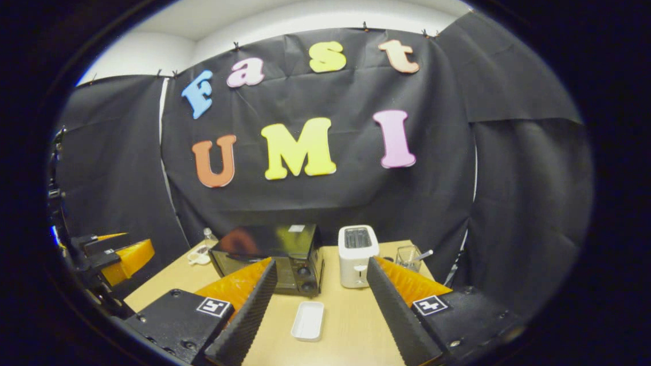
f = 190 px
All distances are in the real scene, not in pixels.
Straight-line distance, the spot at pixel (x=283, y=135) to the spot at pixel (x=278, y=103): 20 centimeters.
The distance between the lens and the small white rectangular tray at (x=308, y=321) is 37 centimeters.
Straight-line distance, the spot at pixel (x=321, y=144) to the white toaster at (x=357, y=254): 59 centimeters.
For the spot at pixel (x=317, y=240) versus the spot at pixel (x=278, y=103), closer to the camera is the spot at pixel (x=317, y=240).
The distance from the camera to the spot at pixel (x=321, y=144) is 87 centimeters.
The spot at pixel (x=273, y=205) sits 92 centimeters from the camera.
